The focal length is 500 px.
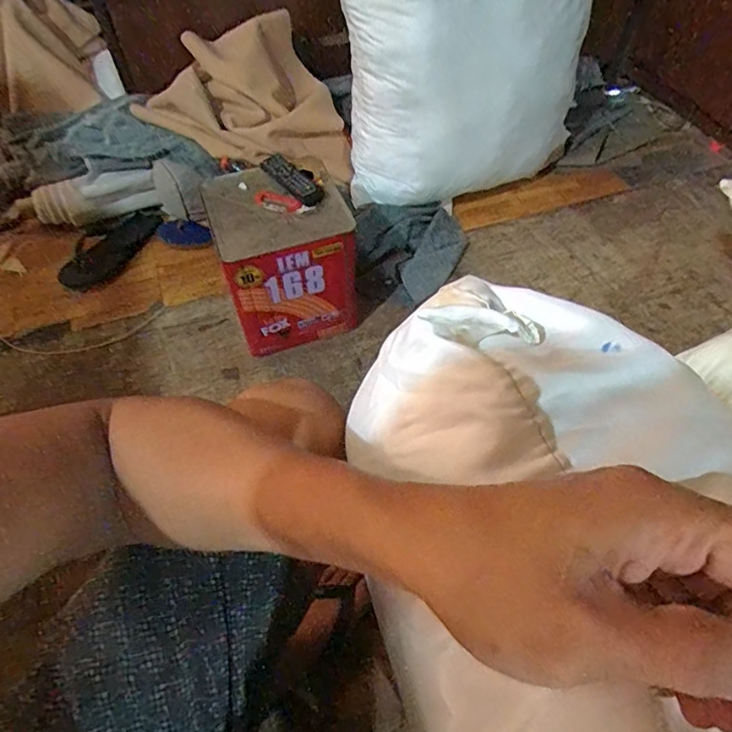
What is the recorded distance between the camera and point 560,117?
3.960 feet

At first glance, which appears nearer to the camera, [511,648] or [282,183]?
[511,648]

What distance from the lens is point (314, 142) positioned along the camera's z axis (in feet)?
3.984

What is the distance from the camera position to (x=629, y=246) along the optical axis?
1170 mm

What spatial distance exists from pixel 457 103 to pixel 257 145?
0.453 meters

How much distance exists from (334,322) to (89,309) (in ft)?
1.707

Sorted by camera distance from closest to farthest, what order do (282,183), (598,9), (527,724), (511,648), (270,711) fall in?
(511,648), (527,724), (270,711), (282,183), (598,9)

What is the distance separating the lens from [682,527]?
0.158m

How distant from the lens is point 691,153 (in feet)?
4.419

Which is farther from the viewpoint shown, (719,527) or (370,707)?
(370,707)

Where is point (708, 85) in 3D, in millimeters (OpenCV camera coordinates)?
(948, -775, 1394)

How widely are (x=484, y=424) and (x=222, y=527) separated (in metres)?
0.155

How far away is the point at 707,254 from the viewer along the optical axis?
112.6 cm

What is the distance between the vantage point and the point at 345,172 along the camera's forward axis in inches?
52.06

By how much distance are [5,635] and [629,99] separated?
190.0 centimetres

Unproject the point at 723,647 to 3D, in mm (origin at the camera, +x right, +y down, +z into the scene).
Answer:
(102, 80, 144)

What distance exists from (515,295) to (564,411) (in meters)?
0.100

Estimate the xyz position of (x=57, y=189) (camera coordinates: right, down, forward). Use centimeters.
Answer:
(-71.8, -40.9, 117.1)

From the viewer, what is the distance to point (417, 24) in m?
0.901

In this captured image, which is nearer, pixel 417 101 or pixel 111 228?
pixel 417 101

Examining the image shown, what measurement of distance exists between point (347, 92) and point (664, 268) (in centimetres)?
82.0

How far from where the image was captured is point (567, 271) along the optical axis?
1125 millimetres

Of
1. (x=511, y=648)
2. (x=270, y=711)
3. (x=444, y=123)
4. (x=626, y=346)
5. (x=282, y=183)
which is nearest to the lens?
(x=511, y=648)
